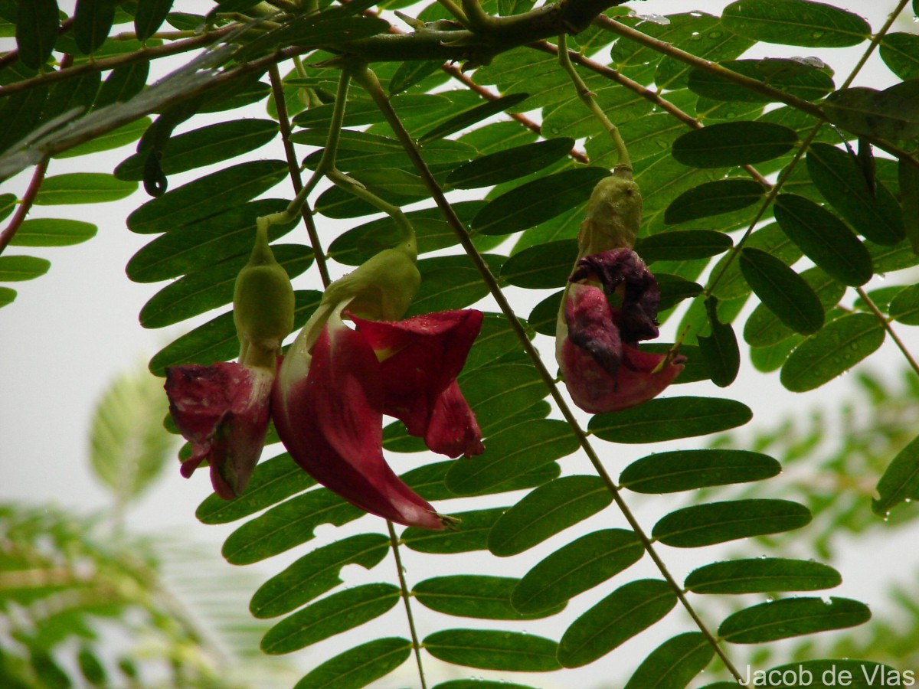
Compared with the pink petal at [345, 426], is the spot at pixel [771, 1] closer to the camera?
no

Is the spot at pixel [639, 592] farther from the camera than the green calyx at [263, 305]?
yes

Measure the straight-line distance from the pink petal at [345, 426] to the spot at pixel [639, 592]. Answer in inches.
4

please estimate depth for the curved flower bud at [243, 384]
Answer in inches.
9

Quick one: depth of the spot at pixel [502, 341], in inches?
12

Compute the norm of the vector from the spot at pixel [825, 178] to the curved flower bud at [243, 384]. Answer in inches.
6

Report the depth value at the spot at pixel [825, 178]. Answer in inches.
12

